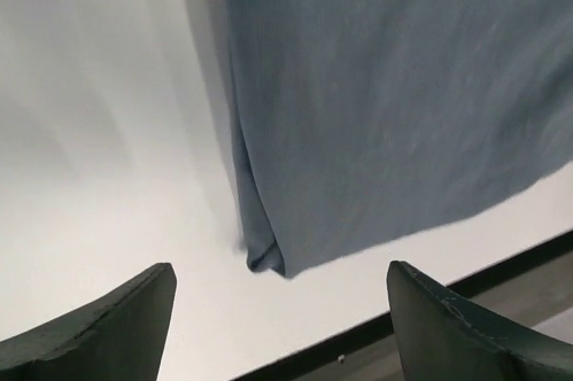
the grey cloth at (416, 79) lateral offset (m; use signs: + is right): 0.055
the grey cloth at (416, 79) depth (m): 0.181
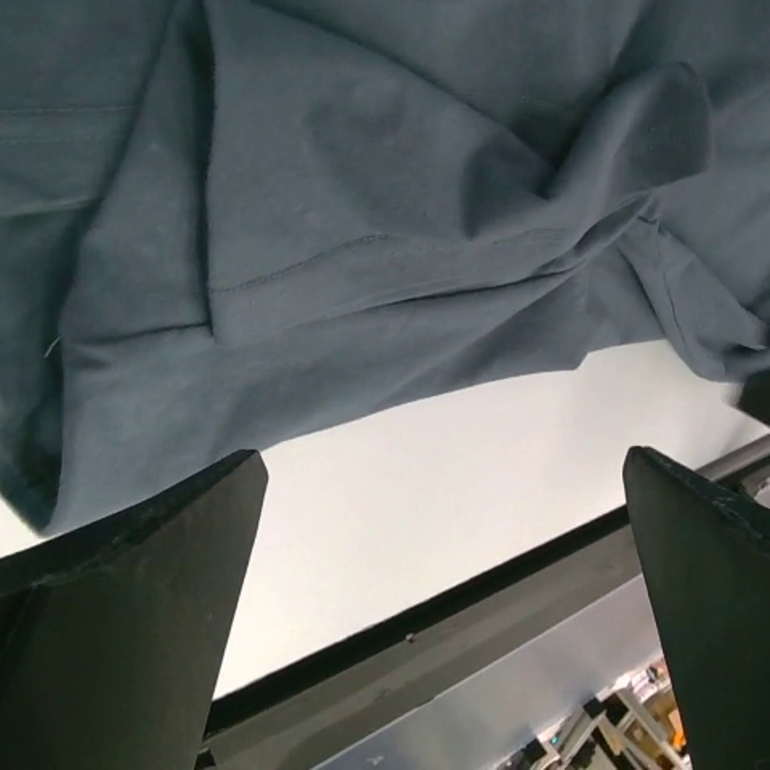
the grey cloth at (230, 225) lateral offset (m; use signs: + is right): -0.053
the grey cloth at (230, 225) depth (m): 0.160
